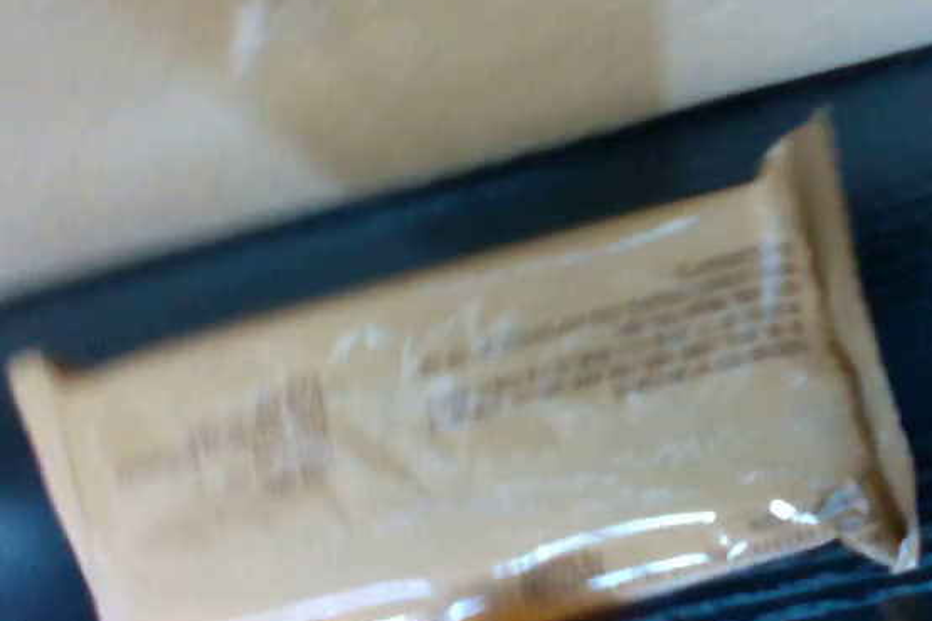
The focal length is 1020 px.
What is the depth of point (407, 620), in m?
0.151
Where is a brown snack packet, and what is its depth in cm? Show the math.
Position in the image: (490, 429)
Edges: (68, 536), (873, 338)
Size in pixels = √((873 - 68)² + (536 - 338)²) = 829 px
True size ≈ 12.8 cm
Distance from the camera = focal length × true size / size in pixels = 1020 × 12.8 / 829 = 15.7 cm
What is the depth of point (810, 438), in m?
0.146
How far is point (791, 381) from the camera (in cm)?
14.7
